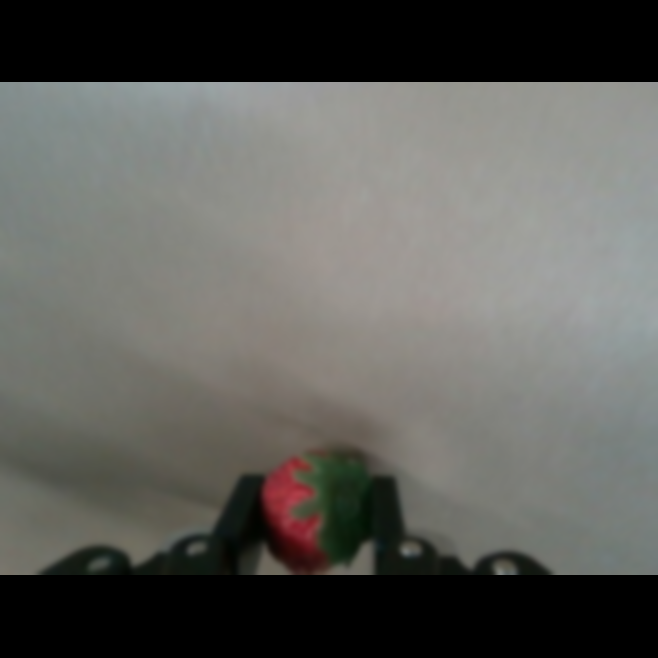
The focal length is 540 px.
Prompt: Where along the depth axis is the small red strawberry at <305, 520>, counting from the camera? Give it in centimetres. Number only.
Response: 13.6

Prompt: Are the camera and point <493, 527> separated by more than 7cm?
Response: yes

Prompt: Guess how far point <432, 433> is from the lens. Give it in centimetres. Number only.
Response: 16.1

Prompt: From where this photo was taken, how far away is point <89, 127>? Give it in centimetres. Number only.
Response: 14.9

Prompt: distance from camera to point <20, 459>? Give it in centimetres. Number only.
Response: 16.8

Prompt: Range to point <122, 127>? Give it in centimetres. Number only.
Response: 14.8

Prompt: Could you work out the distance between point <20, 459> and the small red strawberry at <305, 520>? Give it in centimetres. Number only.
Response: 9.5

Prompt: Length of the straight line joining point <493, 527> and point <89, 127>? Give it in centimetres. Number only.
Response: 16.7

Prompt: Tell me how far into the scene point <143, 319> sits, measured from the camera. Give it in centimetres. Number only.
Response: 15.8

